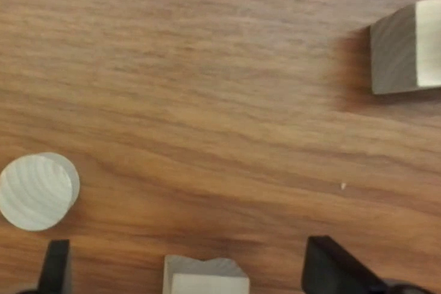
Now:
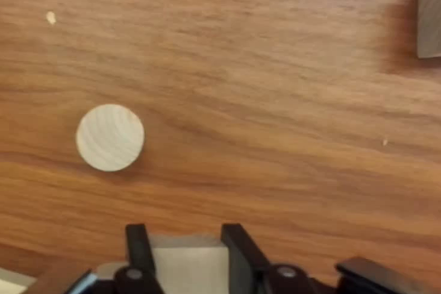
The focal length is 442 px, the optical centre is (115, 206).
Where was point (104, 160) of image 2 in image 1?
[28, 219]
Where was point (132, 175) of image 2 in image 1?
[68, 228]
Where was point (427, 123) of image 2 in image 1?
[387, 164]
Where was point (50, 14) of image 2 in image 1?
out of view
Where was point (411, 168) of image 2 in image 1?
[373, 213]
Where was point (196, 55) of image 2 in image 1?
[134, 95]
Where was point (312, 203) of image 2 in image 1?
[269, 254]
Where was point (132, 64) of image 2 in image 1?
[64, 106]
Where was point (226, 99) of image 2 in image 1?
[169, 142]
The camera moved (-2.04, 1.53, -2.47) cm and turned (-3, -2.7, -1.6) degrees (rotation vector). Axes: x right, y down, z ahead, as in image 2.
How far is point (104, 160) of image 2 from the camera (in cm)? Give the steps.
In image 1: (28, 219)
Lens distortion: small
Corrected for the turn = (28, 219) rotated by (3, 2.7, 1.6) degrees = (49, 194)
Disparity in x = 49 − 104 = -55 px
Pixels from centre = 49 − 115 = -66 px
Depth = (focal length × move right − pixels from centre × move ahead) / disparity = (442 × (-2.04) − (-66) × (-2.47)) / (-55) = (-901.68 − 163.02) / (-55) = -1064.7 / (-55) = 19.4 cm
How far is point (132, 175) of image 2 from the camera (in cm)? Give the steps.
In image 1: (68, 228)
Lens distortion: small
Corrected for the turn = (68, 228) rotated by (3, 2.7, 1.6) degrees = (89, 204)
Disparity in x = 89 − 132 = -43 px
Pixels from centre = 89 − 115 = -26 px
Depth = (focal length × move right − pixels from centre × move ahead) / disparity = (442 × (-2.04) − (-26) × (-2.47)) / (-43) = (-901.68 − 64.22) / (-43) = -965.9 / (-43) = 22.5 cm
